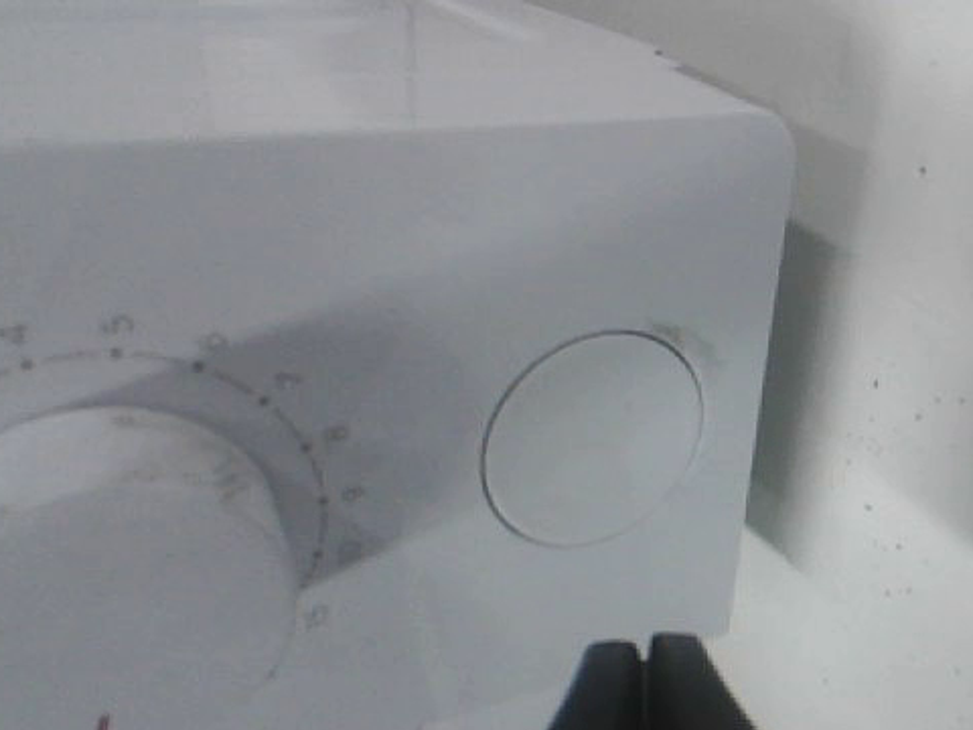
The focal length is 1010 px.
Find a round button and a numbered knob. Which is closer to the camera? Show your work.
Round button: pixel (590, 434), depth ≈ 14.5 cm
Numbered knob: pixel (124, 550), depth ≈ 10.4 cm
Depths: 10.4 < 14.5
Closer to the camera: numbered knob
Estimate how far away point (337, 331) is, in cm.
12.1
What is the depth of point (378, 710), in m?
0.151
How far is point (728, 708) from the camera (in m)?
0.099
